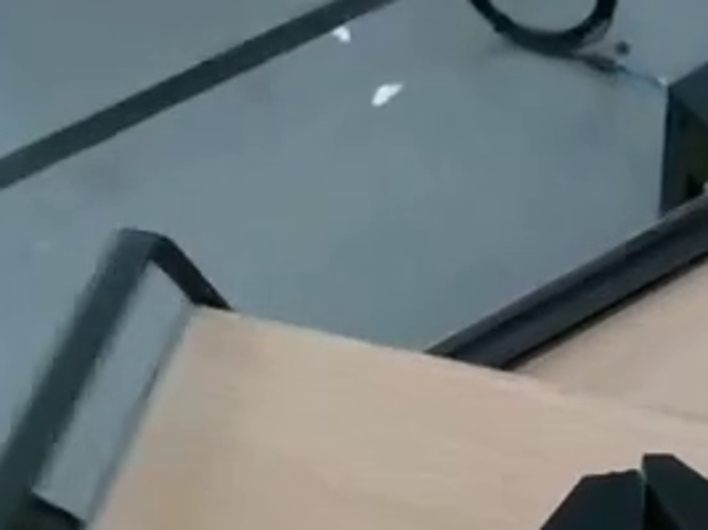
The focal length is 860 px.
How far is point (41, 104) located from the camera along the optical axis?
1774mm

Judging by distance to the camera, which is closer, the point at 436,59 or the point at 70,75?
the point at 436,59

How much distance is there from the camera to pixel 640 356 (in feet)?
1.15

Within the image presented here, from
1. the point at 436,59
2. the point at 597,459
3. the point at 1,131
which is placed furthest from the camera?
the point at 1,131

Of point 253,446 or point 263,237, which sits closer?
point 253,446

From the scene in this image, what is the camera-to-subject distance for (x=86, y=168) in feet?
5.43

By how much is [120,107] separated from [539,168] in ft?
2.59

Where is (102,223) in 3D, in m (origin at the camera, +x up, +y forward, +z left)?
(0.065, 1.582, 0.410)

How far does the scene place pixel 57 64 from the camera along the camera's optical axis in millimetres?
1817

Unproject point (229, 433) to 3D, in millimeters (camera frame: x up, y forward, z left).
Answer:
(-41, 217, 29)

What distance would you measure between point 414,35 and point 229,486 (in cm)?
149.6

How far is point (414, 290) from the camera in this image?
1352 mm

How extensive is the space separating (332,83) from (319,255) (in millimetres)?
359

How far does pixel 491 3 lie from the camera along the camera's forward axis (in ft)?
5.13

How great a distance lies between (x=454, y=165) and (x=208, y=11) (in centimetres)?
63.5

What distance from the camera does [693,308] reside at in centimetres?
35.4

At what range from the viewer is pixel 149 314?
1445 millimetres

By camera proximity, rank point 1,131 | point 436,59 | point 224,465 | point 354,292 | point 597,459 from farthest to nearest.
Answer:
1. point 1,131
2. point 436,59
3. point 354,292
4. point 224,465
5. point 597,459

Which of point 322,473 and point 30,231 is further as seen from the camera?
point 30,231

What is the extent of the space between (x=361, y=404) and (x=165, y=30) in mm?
1687

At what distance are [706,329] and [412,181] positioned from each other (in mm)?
1126

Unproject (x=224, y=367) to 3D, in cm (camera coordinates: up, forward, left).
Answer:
(-2.6, 22.7, 3.1)

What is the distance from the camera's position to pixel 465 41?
158.5 cm
